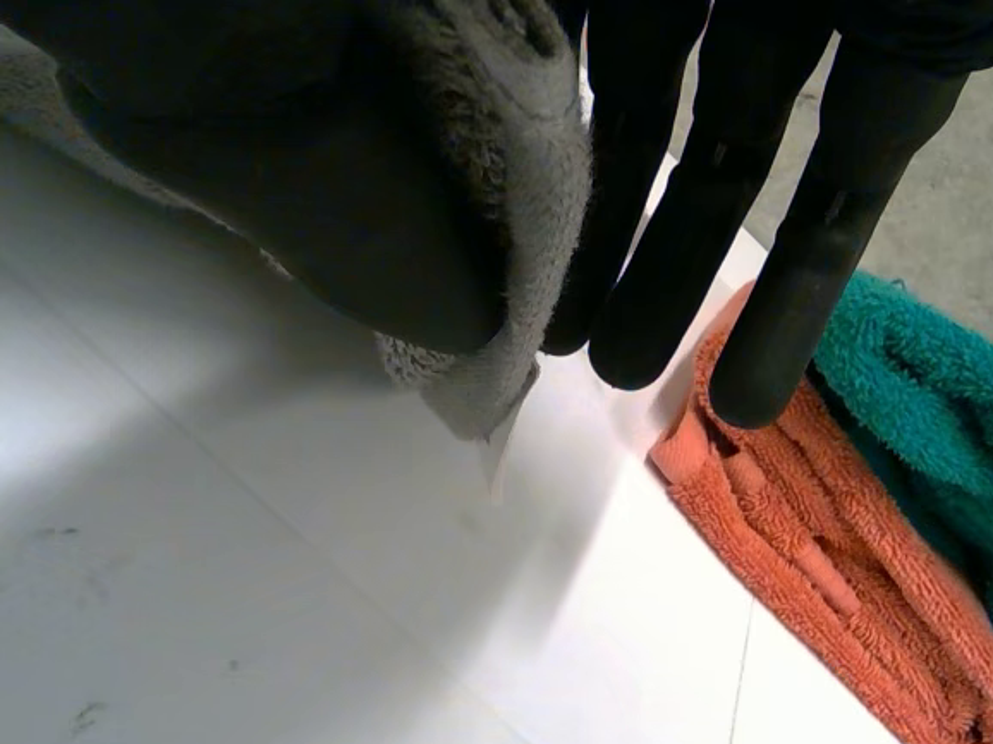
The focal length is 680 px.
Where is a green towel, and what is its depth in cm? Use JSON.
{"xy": [986, 454], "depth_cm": 20.4}
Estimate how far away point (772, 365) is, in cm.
11.9
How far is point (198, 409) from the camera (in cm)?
15.8
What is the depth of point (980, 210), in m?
0.543
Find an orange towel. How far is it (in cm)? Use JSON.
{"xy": [784, 499], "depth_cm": 25.4}
